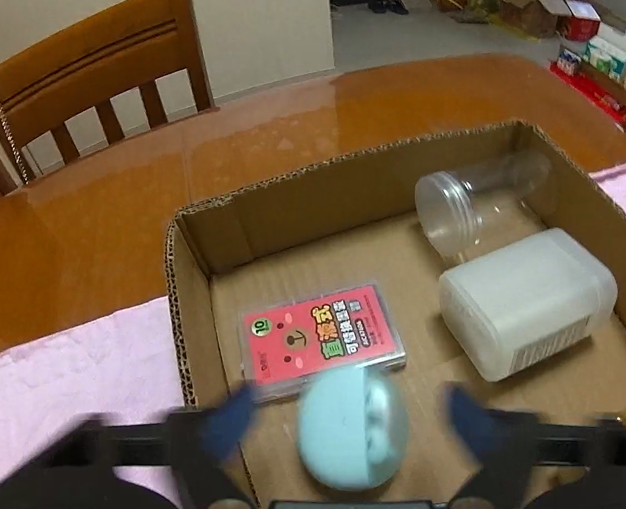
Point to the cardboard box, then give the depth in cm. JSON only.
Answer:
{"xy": [190, 306], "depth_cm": 20.7}

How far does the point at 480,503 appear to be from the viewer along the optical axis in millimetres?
55

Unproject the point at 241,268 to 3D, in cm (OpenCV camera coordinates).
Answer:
(-4.8, 0.9, 27.5)

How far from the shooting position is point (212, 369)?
0.20 m

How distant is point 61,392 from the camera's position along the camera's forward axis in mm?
240

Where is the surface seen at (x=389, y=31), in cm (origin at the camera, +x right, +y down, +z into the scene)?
(47.8, -152.2, 247.2)

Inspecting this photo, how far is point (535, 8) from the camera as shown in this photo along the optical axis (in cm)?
220.0

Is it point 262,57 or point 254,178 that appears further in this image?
point 262,57

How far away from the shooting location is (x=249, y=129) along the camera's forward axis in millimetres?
411

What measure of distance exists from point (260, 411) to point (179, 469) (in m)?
0.14

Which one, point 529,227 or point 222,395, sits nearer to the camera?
point 222,395

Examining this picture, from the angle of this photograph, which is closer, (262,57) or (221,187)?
(221,187)

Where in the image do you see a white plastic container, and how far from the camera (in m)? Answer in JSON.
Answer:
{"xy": [528, 301], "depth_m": 0.179}

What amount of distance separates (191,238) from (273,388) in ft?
0.34

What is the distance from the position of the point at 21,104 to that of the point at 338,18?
2.76m

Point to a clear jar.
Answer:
(472, 207)

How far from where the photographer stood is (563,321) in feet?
0.56

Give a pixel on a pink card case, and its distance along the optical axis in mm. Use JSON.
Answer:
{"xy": [323, 342], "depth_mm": 218}

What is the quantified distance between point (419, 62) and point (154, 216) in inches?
14.90

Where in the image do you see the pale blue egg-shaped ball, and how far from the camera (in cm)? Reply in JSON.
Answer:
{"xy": [353, 428], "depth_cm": 12.7}

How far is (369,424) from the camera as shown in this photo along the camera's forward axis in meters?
0.13

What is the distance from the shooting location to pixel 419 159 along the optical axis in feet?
0.85
